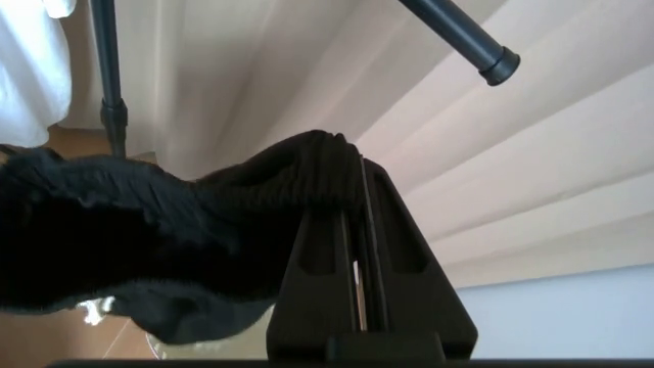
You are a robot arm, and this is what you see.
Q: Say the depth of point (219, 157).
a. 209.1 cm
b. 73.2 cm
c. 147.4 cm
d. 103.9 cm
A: d. 103.9 cm
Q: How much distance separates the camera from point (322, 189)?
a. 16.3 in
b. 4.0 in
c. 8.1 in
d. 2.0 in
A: b. 4.0 in
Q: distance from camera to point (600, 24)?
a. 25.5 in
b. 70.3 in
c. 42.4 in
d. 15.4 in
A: d. 15.4 in
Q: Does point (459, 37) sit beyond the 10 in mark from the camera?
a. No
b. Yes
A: a. No
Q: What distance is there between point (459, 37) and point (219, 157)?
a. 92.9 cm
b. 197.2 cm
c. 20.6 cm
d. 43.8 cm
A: a. 92.9 cm
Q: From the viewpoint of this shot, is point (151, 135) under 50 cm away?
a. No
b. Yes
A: a. No
